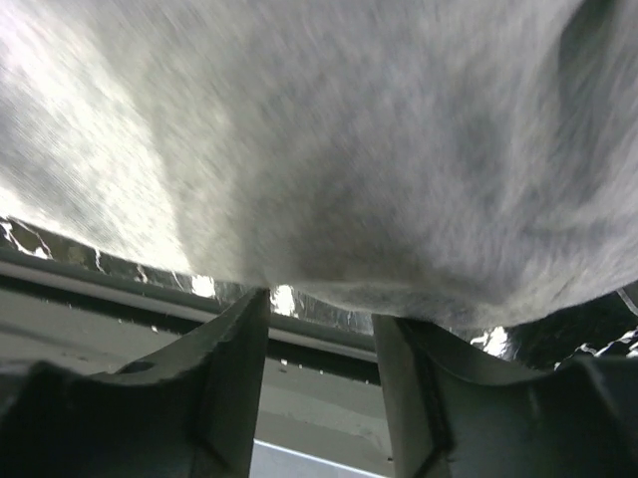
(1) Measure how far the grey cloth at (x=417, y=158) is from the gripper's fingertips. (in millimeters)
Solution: around 87 mm
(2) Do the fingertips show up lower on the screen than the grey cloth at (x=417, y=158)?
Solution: yes
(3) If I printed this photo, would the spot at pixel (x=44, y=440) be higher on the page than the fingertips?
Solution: no
